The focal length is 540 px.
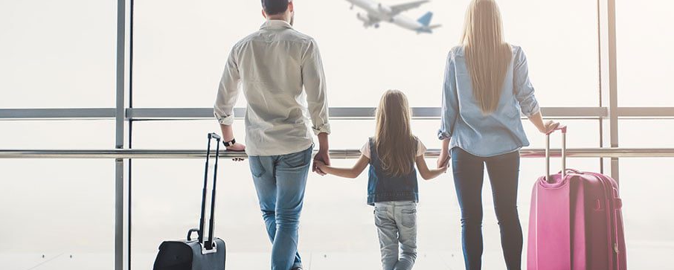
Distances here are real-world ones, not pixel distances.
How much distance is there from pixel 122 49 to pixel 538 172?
2469 millimetres

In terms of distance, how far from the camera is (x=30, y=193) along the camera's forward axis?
10.9 feet

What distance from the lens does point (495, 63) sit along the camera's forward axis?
2257 millimetres

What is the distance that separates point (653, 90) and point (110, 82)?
326 cm

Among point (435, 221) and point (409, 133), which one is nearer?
point (409, 133)

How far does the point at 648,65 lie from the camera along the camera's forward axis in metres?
3.32

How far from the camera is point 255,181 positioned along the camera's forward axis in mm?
2307

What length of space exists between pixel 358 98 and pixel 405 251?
3.49 feet

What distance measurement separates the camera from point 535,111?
2.35m

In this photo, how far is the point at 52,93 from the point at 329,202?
6.12 feet

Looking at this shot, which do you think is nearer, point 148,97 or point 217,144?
point 217,144

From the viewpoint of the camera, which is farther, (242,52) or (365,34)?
(365,34)

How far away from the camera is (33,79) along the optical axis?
330 centimetres

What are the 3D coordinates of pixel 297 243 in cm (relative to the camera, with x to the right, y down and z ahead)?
(-17, 46, 226)

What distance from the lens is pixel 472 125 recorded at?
2.24m

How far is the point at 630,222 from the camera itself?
3343mm

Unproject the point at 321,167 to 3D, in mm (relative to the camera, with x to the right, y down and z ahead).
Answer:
(-67, 142, 2331)

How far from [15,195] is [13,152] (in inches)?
34.9

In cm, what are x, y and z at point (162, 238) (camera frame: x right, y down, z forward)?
(-104, 62, 318)

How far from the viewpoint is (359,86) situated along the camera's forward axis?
134 inches

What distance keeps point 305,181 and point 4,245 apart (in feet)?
7.51
